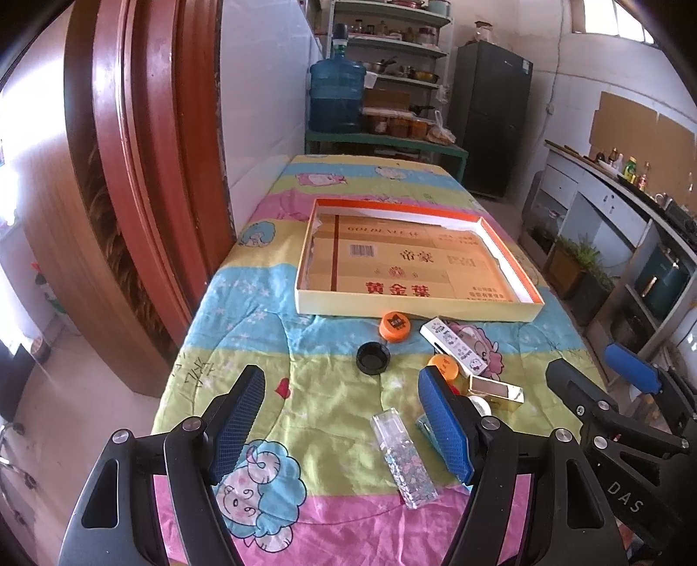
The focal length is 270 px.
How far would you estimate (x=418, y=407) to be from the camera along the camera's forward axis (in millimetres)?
209

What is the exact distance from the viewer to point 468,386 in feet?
0.695

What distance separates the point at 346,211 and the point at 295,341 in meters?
0.264

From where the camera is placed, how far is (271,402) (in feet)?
0.672

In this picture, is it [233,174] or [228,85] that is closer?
[228,85]

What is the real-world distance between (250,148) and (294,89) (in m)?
0.520

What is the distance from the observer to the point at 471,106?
5.229 feet

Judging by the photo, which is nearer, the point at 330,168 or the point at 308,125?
the point at 330,168

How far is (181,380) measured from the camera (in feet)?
0.672

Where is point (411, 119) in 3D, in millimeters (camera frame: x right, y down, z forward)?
(338, -890, 1094)

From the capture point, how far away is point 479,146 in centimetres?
182.9

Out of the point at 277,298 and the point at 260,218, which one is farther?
the point at 260,218

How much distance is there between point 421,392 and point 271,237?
33.2 centimetres

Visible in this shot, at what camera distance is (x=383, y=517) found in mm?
141

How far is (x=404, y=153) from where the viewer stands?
1.852 meters

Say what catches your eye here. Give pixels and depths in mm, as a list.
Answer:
- glitter case (403, 457): 163 mm

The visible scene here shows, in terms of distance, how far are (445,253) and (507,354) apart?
0.180 metres

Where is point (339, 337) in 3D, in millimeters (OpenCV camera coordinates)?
(-4, 38, 259)
